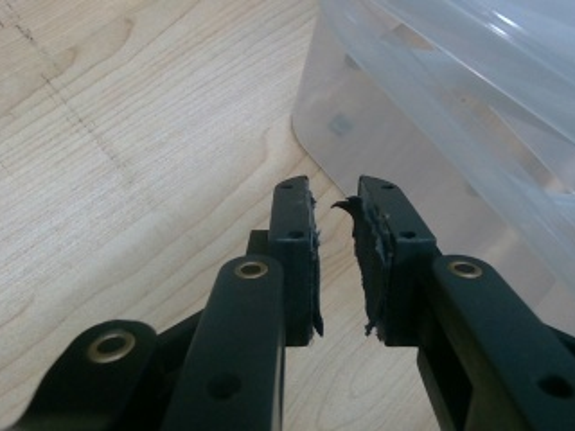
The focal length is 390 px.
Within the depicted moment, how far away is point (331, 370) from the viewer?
18.7 centimetres

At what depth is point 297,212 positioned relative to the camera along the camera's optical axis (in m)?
0.10

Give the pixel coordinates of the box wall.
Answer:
[509, 135]

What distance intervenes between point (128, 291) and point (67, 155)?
7.4 centimetres

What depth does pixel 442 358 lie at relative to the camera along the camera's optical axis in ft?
0.24

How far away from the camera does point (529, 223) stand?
0.366 feet

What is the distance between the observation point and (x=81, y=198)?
191 millimetres

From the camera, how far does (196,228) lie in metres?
0.20

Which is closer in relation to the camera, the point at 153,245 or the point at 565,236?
the point at 565,236

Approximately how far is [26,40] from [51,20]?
0.055ft

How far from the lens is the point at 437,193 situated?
0.715 ft

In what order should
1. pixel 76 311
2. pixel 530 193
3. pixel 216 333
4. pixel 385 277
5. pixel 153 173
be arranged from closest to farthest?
pixel 216 333
pixel 385 277
pixel 530 193
pixel 76 311
pixel 153 173

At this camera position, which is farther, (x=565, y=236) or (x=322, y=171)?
(x=322, y=171)

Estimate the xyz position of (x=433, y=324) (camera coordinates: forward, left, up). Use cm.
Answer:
(7.6, -2.9, -2.2)

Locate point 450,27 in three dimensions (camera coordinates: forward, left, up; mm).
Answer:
(257, -110, 127)

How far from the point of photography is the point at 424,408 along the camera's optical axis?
188 millimetres

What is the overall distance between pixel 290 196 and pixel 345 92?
0.449 ft

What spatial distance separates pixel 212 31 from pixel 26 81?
0.10 m
